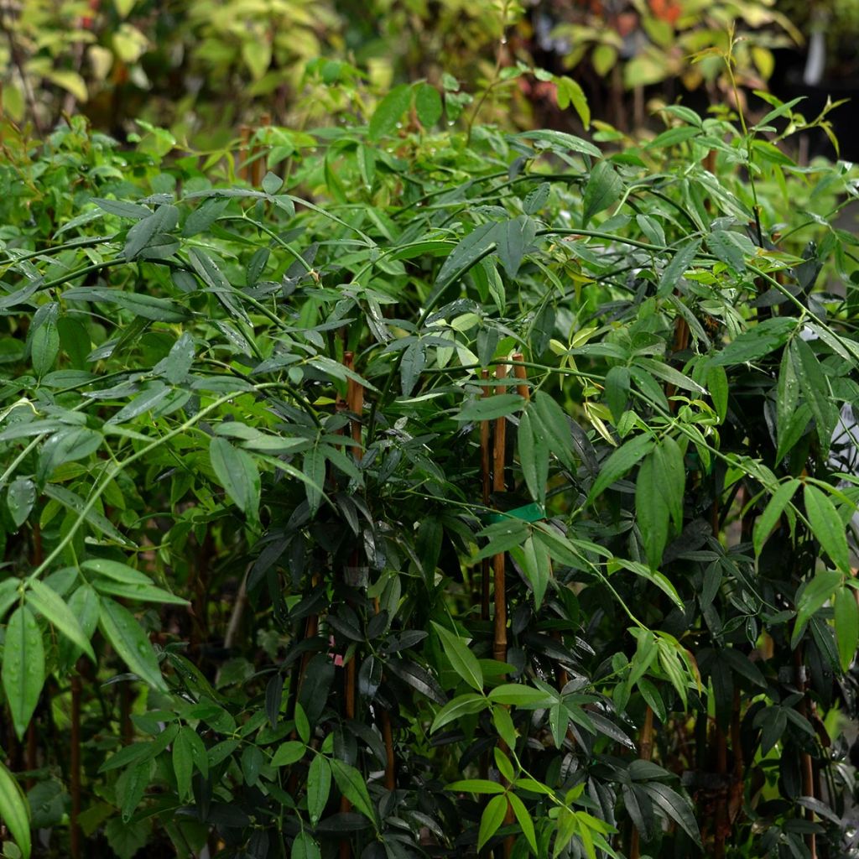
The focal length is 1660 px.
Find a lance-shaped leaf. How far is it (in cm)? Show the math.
Location: (131, 642)
Opposite edges: (102, 600), (165, 691)
Apparent size = sqrt((165 - 102)**2 + (691 - 600)**2) = 111 px
True size ~ 5.9 cm
Distance from the camera = focal length * true size / apparent size = 1660 * 5.9 / 111 = 88.2 cm
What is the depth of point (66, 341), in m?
1.131
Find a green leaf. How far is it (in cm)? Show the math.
Location: (132, 303)
Opposite edges: (66, 289), (188, 315)
Apparent size = sqrt((188 - 66)**2 + (315 - 289)**2) = 125 px
True size ~ 7.8 cm
Distance from the camera = focal length * true size / apparent size = 1660 * 7.8 / 125 = 103.6 cm
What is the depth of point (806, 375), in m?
0.992
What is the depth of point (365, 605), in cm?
107.2
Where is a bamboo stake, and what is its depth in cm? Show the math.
Location: (354, 562)
Opposite edges: (347, 857), (351, 352)
Apparent size = sqrt((351 - 347)**2 + (857 - 352)**2) = 505 px
True size ~ 33.4 cm
Distance from the camera = focal length * true size / apparent size = 1660 * 33.4 / 505 = 109.8 cm
